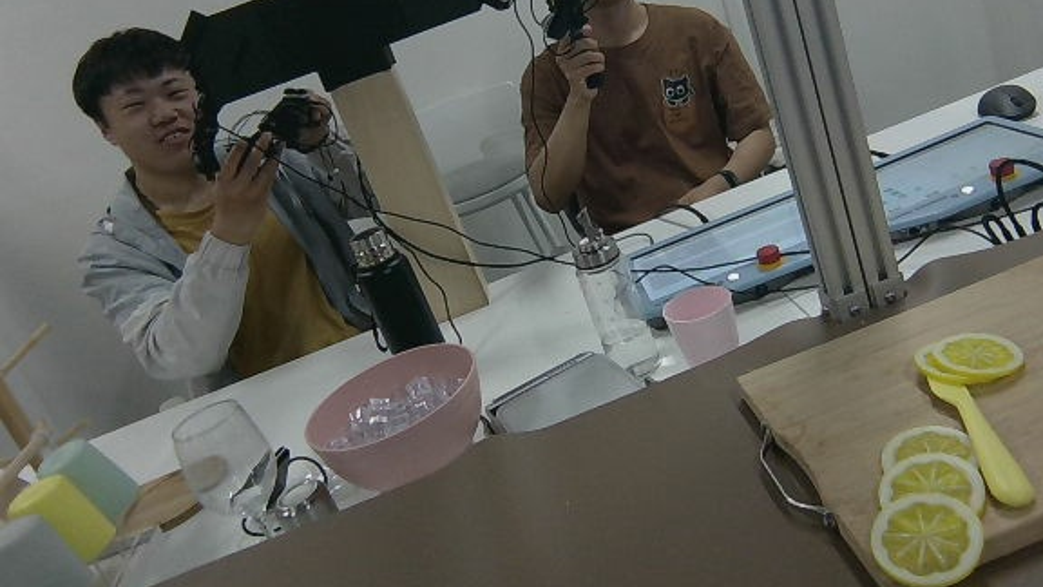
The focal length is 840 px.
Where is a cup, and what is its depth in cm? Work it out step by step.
Position in the image: (701, 316)
Opposite edges: (673, 337), (731, 308)
Apparent size = √((731 - 673)² + (337 - 308)²) = 65 px
Physical size ≈ 6.9 cm
Depth = focal length · physical size / apparent size = 840 · 6.9 / 65 = 89.2 cm
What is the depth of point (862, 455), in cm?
54.0
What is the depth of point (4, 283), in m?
2.441
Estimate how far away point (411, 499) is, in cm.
70.3
